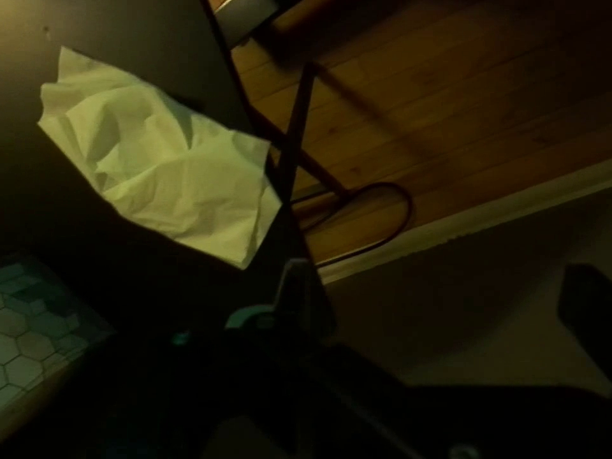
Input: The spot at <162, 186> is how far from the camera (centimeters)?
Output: 38.6 centimeters.
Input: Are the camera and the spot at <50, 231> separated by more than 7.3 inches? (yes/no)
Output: Yes.
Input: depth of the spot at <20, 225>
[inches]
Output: 17.2 inches.
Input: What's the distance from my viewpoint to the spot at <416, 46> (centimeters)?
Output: 92.8 centimeters.
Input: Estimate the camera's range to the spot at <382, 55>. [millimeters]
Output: 948 millimeters.
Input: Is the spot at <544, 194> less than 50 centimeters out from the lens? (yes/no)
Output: No.
